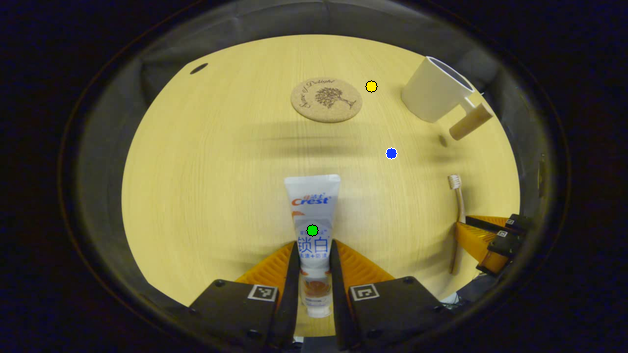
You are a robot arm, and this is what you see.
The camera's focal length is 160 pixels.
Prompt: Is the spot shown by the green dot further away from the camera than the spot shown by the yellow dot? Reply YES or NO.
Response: NO

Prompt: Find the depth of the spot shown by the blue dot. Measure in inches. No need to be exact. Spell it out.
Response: Seven inches

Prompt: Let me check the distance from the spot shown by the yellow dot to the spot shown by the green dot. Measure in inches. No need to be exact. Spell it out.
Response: Ten inches

